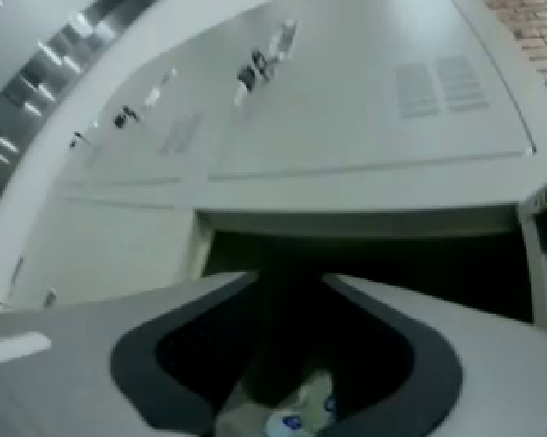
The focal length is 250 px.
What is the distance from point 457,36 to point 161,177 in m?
0.342

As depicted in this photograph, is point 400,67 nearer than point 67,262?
Yes

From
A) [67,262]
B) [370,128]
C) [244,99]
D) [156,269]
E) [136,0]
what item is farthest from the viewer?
[136,0]

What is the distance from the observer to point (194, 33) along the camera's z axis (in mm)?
920

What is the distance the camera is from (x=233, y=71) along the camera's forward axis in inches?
11.90

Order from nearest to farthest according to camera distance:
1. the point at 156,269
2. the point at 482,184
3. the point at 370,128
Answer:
the point at 482,184
the point at 370,128
the point at 156,269

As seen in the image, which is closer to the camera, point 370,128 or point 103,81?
point 370,128

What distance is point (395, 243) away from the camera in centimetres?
18.1

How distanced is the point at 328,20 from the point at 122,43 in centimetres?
81.1

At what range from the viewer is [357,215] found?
15.3cm

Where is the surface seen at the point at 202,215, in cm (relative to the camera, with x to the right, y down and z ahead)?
(-6.5, -0.2, 22.4)

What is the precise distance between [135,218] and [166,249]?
0.261 feet

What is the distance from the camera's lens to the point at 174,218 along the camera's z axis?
23.2 cm

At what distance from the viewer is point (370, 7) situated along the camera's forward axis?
0.717 feet

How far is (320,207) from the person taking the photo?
0.164 metres

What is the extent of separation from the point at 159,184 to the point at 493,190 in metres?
0.300

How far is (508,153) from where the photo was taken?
0.109 meters

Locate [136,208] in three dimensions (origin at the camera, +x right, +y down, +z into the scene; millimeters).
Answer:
(-159, -6, 273)

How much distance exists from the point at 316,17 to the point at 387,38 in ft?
0.456

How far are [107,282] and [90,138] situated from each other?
489 millimetres

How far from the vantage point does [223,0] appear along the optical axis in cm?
105.3

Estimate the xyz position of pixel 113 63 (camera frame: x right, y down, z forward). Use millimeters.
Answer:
(-558, -490, 648)

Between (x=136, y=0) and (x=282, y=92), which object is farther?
(x=136, y=0)
